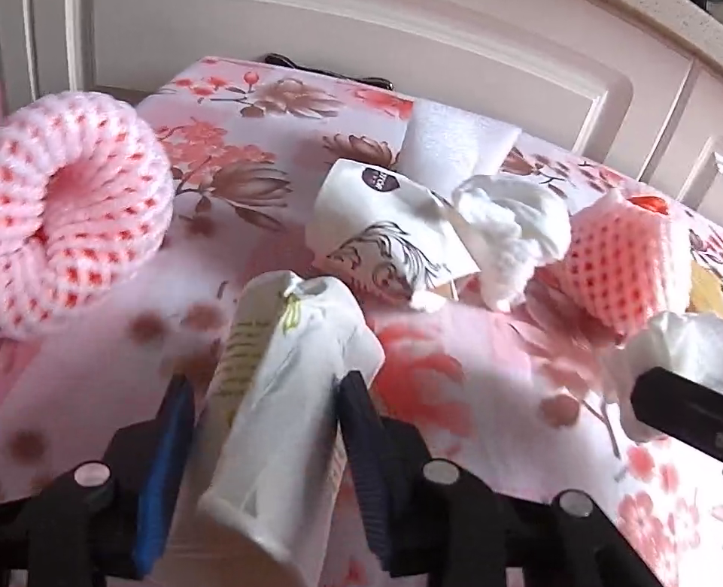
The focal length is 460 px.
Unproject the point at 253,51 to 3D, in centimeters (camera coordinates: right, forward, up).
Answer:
(-9.9, 41.2, 24.3)

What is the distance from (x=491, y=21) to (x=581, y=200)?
18.4cm

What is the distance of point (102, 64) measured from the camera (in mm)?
425

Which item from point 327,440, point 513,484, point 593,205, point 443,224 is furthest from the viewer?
point 593,205

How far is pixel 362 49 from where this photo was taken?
404mm

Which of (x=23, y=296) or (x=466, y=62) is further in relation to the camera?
(x=466, y=62)

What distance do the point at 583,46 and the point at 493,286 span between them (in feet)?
1.075

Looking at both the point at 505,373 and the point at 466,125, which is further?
the point at 466,125

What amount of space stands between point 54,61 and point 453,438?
0.576 metres

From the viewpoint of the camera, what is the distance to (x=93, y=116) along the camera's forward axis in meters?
0.124

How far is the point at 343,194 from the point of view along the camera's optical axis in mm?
171

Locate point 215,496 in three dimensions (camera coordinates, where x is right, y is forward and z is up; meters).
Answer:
(-0.026, 0.079, -0.039)

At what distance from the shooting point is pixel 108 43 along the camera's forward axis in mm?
407

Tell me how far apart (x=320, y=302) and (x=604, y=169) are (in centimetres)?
41.1

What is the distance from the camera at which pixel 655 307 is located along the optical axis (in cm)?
20.0

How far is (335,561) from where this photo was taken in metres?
0.123

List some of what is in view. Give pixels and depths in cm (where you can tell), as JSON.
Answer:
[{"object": "rolled pink foam net ring", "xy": [51, 223]}, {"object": "crushed white paper cup", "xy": [277, 441], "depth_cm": 9.3}]

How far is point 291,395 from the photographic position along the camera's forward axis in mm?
104
